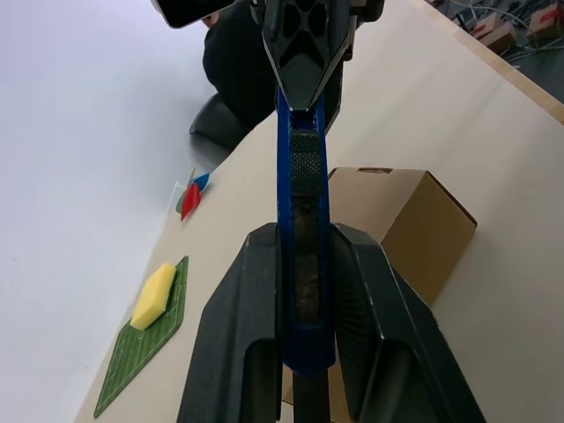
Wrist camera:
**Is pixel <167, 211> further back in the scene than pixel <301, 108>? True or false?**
True

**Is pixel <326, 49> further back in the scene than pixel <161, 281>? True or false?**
False

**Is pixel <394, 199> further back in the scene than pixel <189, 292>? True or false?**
False

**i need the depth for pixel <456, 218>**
0.208 m

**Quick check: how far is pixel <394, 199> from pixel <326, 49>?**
0.111 m

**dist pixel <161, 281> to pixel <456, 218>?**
0.491 m

